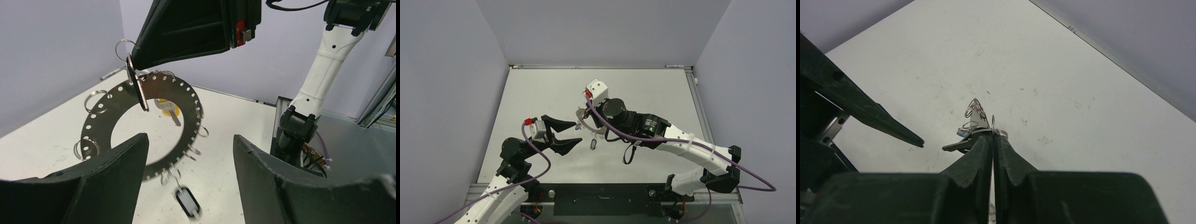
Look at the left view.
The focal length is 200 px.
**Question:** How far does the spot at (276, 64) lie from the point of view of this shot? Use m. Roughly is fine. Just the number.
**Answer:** 0.76

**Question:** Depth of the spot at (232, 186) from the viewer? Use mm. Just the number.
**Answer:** 477

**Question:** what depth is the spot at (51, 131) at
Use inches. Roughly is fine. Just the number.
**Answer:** 23

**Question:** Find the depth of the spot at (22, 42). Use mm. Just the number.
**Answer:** 570

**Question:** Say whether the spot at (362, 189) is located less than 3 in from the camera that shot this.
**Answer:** yes

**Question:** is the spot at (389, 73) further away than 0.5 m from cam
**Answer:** yes

